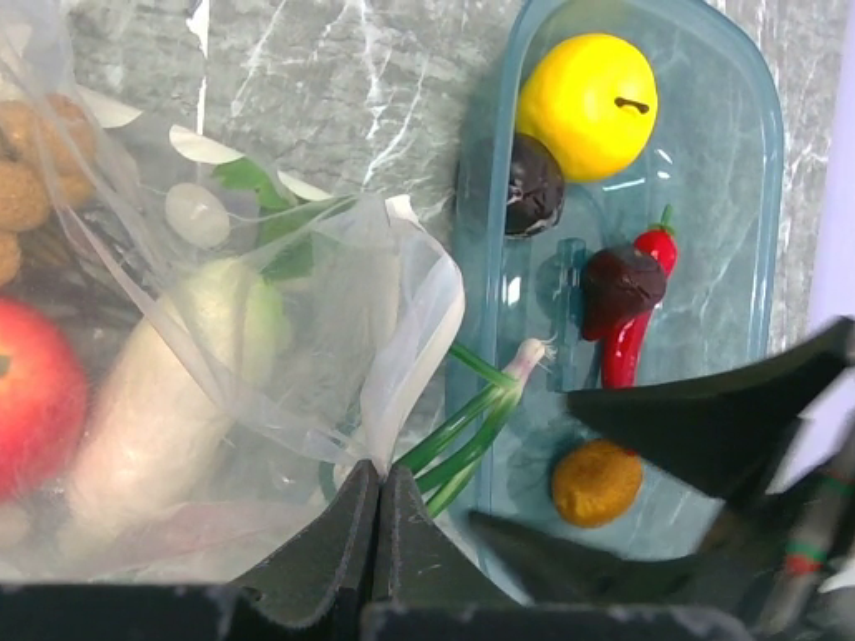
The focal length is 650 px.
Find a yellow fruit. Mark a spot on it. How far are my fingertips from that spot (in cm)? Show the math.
Where the fingertips would meet: at (386, 480), depth ≈ 14.9 cm
Yellow fruit: at (590, 98), depth ≈ 35.0 cm
Ahead = object depth − fingertip depth = 35.0 − 14.9 = 20.1 cm
Right of the fingertips ≈ 10.2 cm
Down from the fingertips ≈ -18.2 cm
Total distance = √(ahead² + right² + down²) = √(20.1² + 10.2² + (-18.2)²) = 29.0 cm
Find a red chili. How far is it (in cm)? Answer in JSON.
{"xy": [623, 344], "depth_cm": 45.8}
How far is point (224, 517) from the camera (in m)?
0.32
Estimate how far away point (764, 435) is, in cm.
22.9
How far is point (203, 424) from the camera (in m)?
0.27
